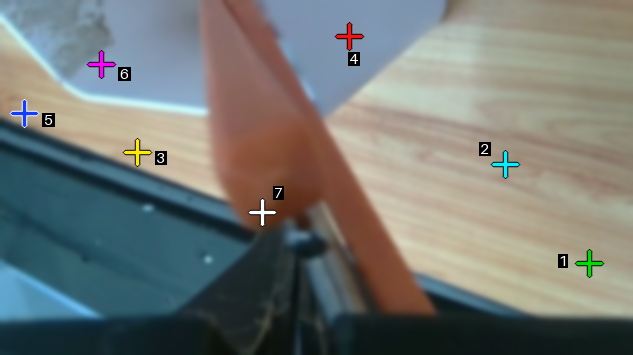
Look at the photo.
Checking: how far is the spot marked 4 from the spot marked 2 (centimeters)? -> approx. 7.6 centimeters
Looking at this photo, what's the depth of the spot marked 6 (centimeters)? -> approx. 19.1 centimeters
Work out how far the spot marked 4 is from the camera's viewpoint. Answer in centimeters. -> approx. 14.0 centimeters
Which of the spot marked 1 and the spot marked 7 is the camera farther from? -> the spot marked 1
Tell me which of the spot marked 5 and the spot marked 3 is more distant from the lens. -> the spot marked 5
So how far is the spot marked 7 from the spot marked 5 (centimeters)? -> approx. 29.9 centimeters
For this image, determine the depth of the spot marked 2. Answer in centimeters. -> approx. 18.7 centimeters
